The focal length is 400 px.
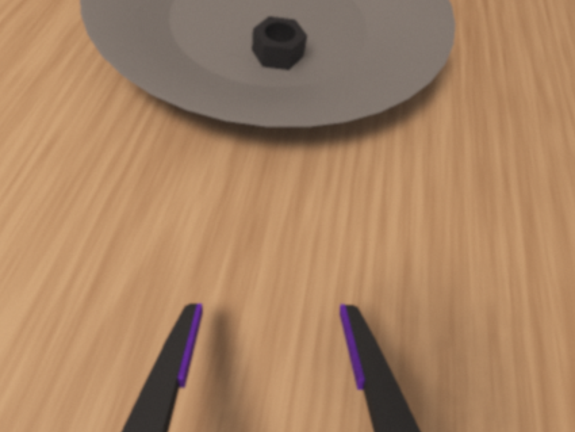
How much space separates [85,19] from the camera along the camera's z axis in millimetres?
201

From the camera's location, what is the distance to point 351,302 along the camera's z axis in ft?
0.531

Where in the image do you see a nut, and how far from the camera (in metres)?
[279,52], 0.214 metres

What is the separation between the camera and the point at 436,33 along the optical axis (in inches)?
9.09

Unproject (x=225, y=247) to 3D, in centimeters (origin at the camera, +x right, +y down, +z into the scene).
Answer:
(-2.6, 1.3, 16.7)

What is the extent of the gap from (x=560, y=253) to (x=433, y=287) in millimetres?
64

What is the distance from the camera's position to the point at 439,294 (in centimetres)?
16.9

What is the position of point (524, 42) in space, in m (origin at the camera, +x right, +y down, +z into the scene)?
(0.149, -0.109, 0.268)

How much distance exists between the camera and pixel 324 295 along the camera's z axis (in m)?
0.162

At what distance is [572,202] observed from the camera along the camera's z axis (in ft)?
0.666

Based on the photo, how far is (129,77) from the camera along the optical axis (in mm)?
183

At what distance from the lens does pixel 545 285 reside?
17.7 centimetres

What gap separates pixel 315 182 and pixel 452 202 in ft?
0.213
